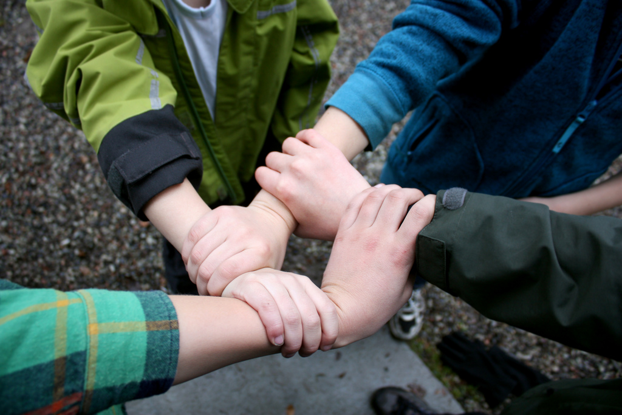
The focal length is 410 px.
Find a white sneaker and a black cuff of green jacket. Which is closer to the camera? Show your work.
White sneaker: at (409, 318), depth: about 72.2 cm
Black cuff of green jacket: at (149, 157), depth: about 35.4 cm
Depths: 35.4 < 72.2
Answer: black cuff of green jacket
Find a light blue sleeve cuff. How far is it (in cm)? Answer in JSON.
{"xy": [369, 104], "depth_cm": 43.6}
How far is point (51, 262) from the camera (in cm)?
76.6
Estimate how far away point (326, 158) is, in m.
0.44
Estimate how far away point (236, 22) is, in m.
0.43
